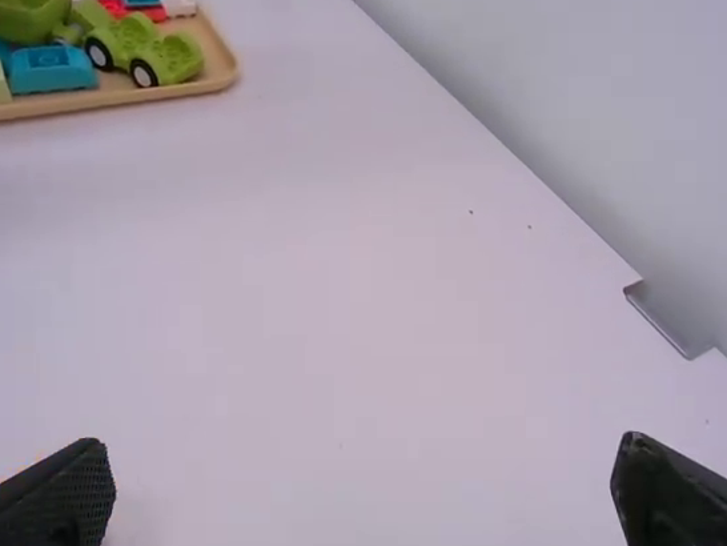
1. distance from camera to the loaded tray @ x=219, y=68?
18.9 inches
2. What's the length of the vector from point x=623, y=253 to point x=424, y=243?
7.1 inches
3. Tell me how far into the scene point x=424, y=243 sits, measured from the camera.
15.2 inches
